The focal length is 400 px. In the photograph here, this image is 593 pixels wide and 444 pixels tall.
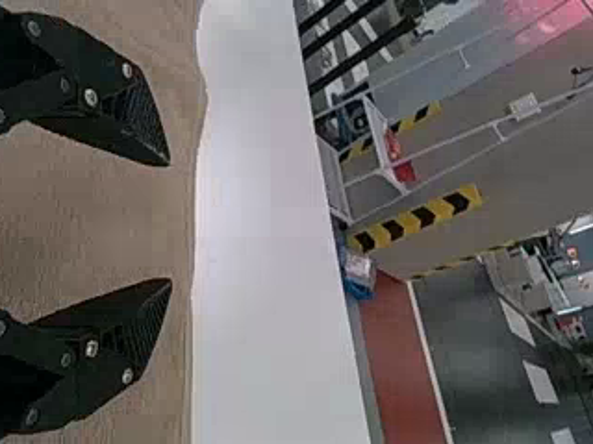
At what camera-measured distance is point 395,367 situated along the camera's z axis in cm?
232.8

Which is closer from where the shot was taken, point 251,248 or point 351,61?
point 251,248

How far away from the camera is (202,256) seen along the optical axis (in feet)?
1.025

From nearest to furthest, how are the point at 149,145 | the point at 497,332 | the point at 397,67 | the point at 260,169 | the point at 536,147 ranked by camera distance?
the point at 149,145 < the point at 260,169 < the point at 536,147 < the point at 397,67 < the point at 497,332

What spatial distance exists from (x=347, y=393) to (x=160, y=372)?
208 millimetres

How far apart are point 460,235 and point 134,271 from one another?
237.2 cm

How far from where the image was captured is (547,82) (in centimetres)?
196.4

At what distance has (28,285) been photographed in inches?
8.30

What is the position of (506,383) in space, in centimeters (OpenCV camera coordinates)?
(234.2, 180.7, 435.7)

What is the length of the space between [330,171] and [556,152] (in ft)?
3.951

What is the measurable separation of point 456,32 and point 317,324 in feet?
8.721

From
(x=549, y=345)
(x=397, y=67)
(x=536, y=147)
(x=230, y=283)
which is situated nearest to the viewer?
(x=230, y=283)

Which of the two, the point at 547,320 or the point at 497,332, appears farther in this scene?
the point at 547,320

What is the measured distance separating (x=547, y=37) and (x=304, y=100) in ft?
6.990

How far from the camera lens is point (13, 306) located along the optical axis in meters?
0.202

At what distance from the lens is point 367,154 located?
254.1 cm

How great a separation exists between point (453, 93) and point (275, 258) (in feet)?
7.520

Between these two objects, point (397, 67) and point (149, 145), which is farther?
point (397, 67)

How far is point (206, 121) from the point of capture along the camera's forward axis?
39.0 cm

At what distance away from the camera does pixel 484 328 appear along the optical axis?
4.533 metres

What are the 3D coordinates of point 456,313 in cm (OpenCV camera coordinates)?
(157.2, 89.9, 387.0)

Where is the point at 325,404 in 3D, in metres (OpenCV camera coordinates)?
(0.026, 0.162, 0.356)

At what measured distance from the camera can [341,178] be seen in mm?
2575
